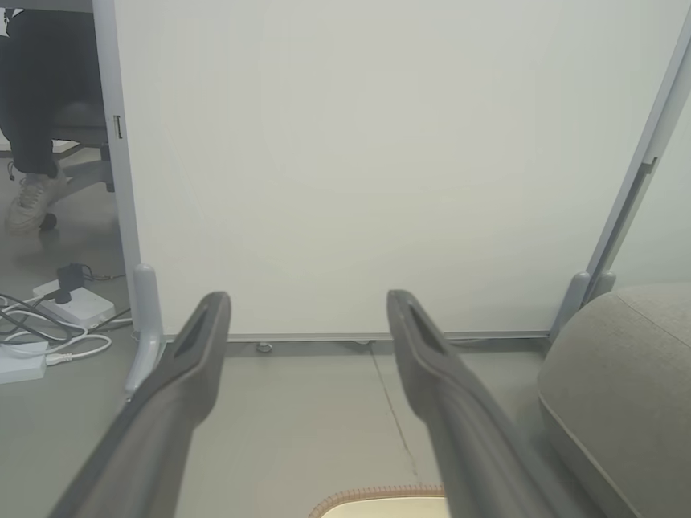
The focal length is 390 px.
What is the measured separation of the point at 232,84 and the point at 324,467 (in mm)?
653

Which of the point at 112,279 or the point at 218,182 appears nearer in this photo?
the point at 218,182

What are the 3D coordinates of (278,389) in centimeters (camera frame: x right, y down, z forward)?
(-13.8, 27.5, 80.9)

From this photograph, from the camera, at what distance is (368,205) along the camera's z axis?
0.760 metres

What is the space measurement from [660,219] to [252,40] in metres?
0.950

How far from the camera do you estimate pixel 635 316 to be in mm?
584

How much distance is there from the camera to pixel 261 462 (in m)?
0.650

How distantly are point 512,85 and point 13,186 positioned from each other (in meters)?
2.188

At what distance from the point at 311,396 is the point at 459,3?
75.3cm

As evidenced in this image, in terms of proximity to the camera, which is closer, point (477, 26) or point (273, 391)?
point (477, 26)

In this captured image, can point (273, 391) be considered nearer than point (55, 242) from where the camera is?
Yes

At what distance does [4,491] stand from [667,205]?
138.4 centimetres

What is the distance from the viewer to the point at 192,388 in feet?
0.254

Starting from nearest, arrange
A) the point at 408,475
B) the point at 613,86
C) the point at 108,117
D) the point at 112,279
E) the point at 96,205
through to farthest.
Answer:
the point at 108,117 → the point at 408,475 → the point at 613,86 → the point at 112,279 → the point at 96,205

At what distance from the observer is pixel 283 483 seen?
2.036 feet

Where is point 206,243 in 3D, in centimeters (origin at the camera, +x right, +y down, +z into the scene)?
(-25.9, -2.8, 72.6)

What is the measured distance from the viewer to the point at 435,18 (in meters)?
0.640

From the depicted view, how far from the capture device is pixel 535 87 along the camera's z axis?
0.725 metres

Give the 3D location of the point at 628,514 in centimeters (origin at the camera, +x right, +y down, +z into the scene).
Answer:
(39.1, 35.2, 53.1)

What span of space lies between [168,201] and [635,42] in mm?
880

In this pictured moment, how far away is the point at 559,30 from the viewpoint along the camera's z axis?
688mm

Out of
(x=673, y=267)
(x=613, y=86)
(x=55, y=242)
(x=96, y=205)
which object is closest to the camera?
(x=613, y=86)

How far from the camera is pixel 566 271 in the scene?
93.4 cm
